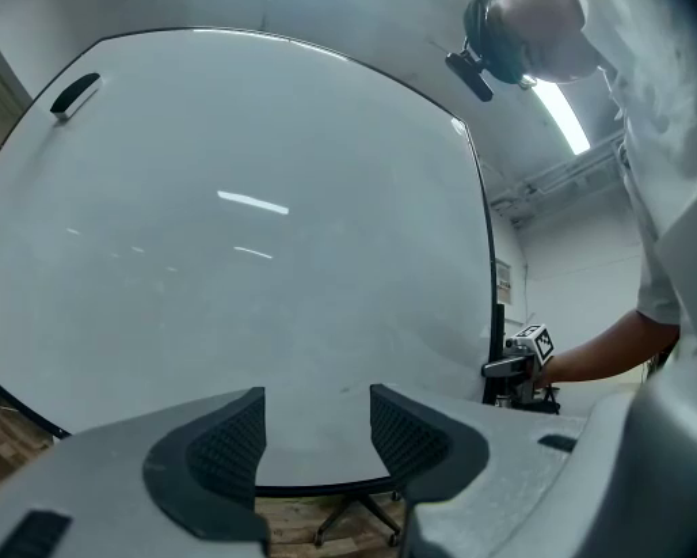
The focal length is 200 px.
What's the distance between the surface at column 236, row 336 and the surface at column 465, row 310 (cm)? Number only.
37.2
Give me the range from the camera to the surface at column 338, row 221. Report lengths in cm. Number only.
28.4
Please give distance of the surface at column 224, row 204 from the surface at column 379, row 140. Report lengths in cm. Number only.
28.9
